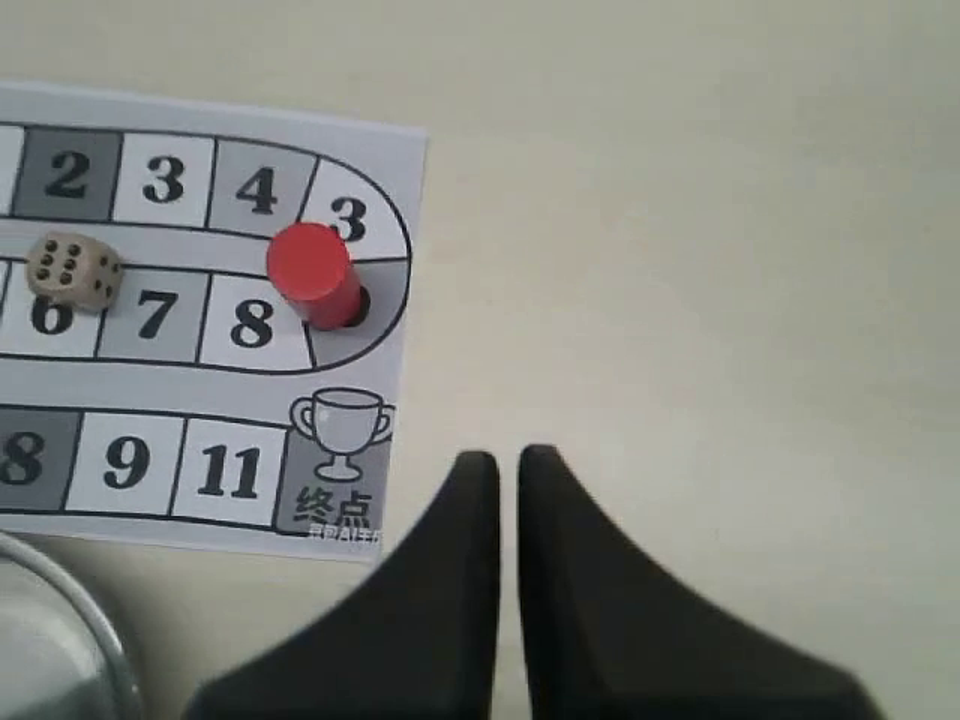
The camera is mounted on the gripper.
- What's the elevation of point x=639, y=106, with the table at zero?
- 0.0cm.
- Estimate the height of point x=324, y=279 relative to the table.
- 5.7cm.
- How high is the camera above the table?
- 35.5cm.
